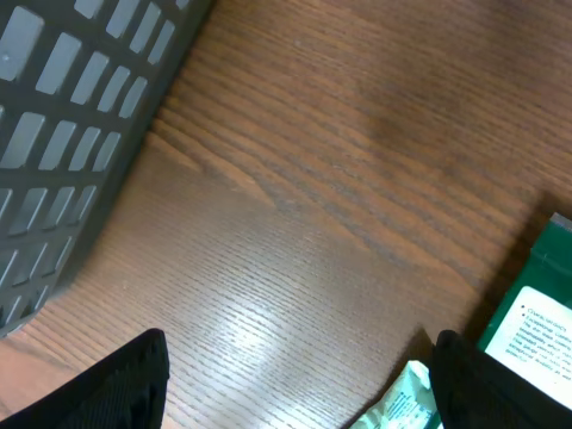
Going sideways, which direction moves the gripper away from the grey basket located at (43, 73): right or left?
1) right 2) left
1
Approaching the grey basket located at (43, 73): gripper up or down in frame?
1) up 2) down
1
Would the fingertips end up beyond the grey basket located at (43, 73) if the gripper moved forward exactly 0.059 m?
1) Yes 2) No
2
